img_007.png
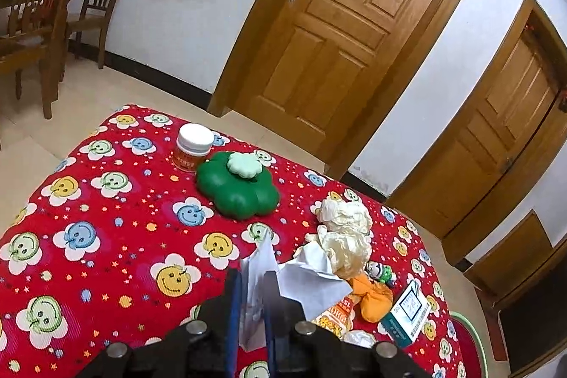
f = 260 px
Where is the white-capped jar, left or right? left
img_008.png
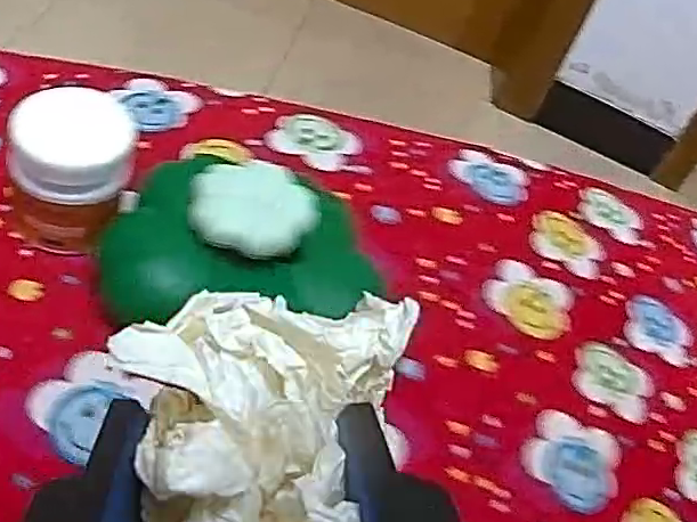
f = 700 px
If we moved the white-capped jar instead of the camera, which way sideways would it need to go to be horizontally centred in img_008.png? right
